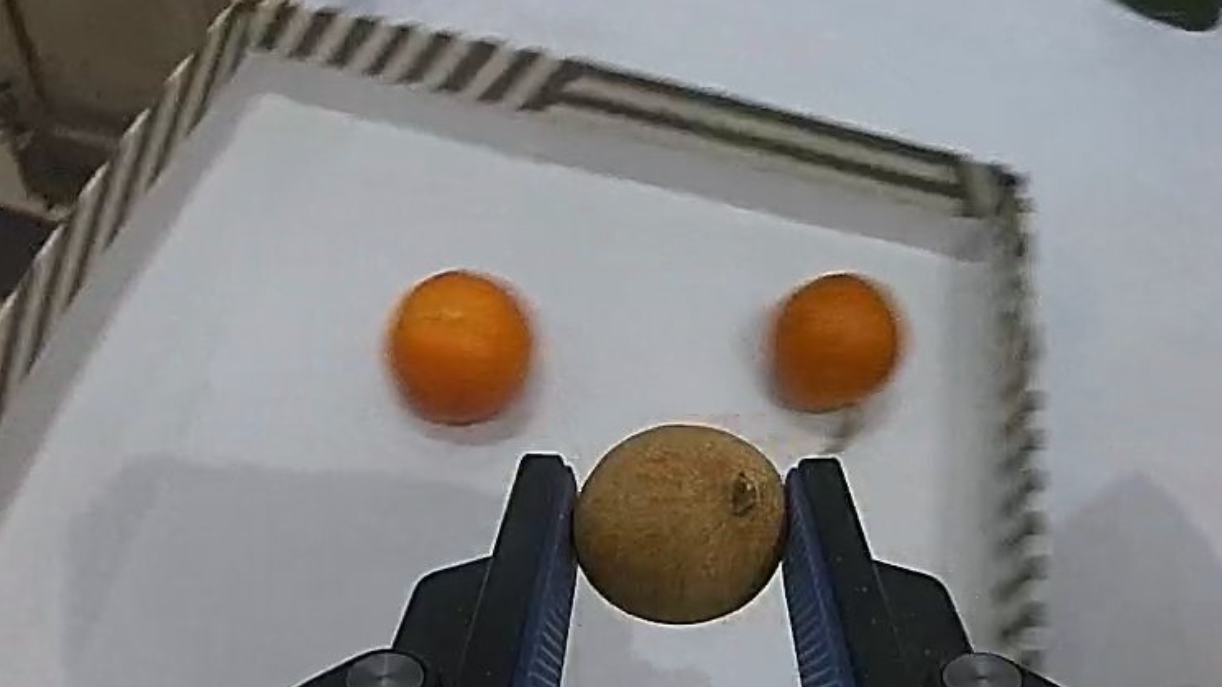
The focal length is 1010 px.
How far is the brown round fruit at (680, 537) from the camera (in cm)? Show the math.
Actual span ≈ 2.4 cm
Opposite edges: (680, 424), (680, 625)
Span in the image = 625 − 424 = 201 px
Distance = focal length × actual span / span in the image = 1010 × 2.4 / 201 = 12.1 cm
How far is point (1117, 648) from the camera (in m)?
0.213
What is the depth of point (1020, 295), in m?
0.235
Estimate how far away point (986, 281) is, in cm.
26.3
